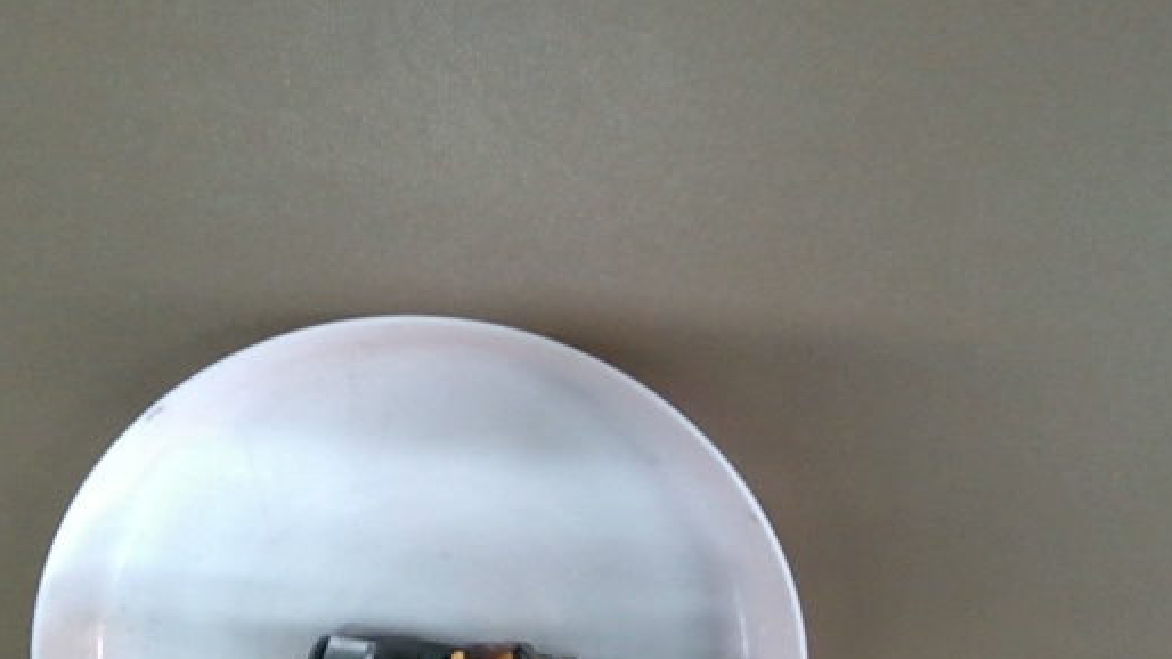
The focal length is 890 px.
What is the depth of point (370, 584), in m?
0.22
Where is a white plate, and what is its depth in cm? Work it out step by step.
Location: (443, 479)
Endpoints: (33, 649), (803, 649)
Size in pixels = 803 - 33 = 770 px
Actual size ≈ 18.4 cm
Distance from the camera = focal length * actual size / size in pixels = 890 * 18.4 / 770 = 21.3 cm
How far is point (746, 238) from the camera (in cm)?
20.7
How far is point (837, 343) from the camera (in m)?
0.21
